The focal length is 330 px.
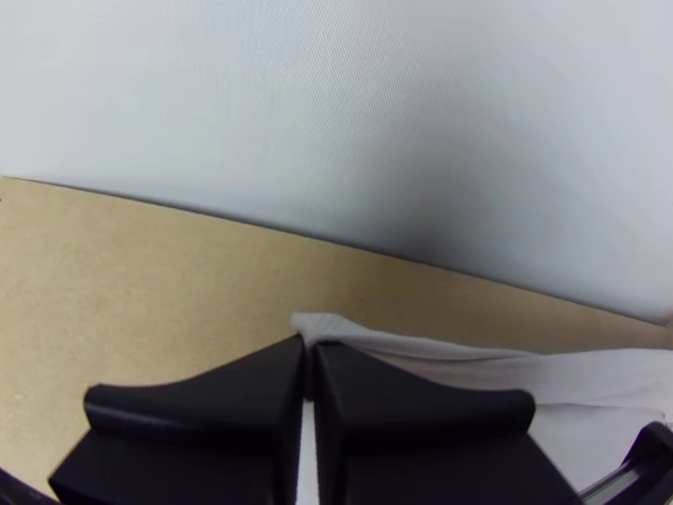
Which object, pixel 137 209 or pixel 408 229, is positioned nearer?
pixel 137 209

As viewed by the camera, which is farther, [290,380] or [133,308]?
[133,308]

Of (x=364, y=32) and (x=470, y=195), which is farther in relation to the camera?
(x=470, y=195)

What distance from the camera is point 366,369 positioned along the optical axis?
0.221ft

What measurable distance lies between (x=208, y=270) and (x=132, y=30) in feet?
0.465

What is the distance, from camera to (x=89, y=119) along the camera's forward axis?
0.144 m

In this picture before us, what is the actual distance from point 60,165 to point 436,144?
0.859 feet

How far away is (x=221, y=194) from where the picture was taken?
20.5 cm

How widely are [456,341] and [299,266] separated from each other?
112 millimetres

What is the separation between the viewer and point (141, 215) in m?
0.181

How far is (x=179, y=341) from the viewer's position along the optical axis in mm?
146

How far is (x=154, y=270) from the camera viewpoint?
164 mm

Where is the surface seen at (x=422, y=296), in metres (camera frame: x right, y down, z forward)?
(0.057, 0.029, 0.207)

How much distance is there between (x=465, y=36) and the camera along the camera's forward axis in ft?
0.388

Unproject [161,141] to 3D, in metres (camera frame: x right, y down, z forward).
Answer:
(-0.104, -0.068, 0.166)

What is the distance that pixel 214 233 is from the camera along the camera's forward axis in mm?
190

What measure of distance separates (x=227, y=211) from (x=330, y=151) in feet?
0.288

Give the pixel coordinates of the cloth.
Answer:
[431,353]
